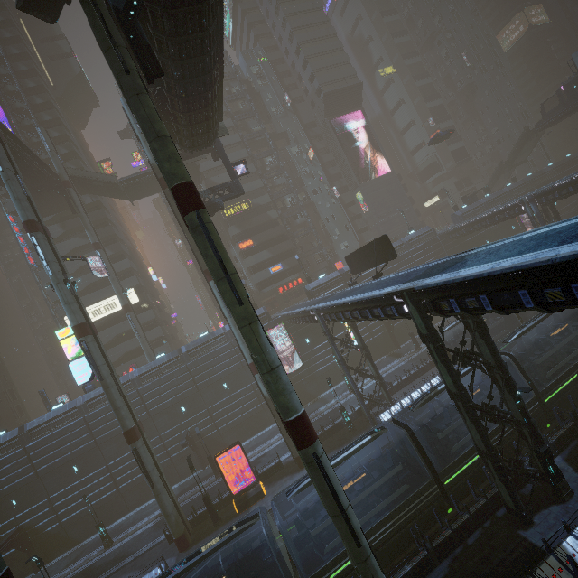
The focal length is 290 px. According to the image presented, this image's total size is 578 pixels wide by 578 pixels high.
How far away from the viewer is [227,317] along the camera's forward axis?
994 inches

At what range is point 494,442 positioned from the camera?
16.3m

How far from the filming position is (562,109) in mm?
46688

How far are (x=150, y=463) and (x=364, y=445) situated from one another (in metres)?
17.0

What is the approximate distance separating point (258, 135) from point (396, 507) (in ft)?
185

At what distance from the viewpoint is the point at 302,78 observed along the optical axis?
58.4m

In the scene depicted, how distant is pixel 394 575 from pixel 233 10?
293 feet

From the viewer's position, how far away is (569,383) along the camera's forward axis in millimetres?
18078

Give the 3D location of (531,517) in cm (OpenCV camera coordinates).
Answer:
(1114, 1047, 1327)

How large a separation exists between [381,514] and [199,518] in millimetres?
17127

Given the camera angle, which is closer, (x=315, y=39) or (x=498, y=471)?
(x=498, y=471)

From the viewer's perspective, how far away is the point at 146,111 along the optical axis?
10180mm

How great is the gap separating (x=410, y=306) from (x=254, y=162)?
46.8 m

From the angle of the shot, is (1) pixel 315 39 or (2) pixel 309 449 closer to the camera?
(2) pixel 309 449

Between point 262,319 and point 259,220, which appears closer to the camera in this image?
point 262,319

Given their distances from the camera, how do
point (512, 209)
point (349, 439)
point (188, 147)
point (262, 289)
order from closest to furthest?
1. point (188, 147)
2. point (349, 439)
3. point (512, 209)
4. point (262, 289)

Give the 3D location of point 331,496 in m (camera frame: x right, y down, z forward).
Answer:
(1.46, 7.08, 9.87)

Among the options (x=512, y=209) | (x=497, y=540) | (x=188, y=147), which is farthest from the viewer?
(x=512, y=209)

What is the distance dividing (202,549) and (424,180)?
283ft

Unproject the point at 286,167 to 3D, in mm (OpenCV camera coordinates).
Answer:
(-438, -23551, 56031)

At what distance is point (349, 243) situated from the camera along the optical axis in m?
56.8

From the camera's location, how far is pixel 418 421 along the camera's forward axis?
1780 cm

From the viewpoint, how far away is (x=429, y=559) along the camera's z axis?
13.2 metres
